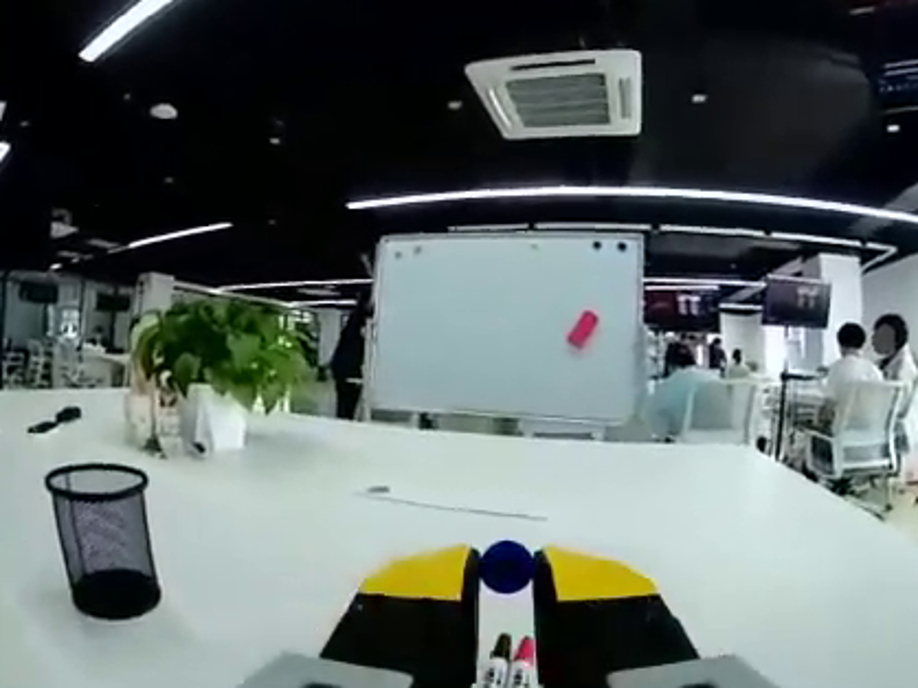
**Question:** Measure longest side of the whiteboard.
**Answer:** 0.902 m

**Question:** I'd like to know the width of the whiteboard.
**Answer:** 0.586 m

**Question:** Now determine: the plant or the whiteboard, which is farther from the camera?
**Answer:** the whiteboard

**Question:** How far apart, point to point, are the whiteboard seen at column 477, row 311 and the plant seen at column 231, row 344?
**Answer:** 0.890 m

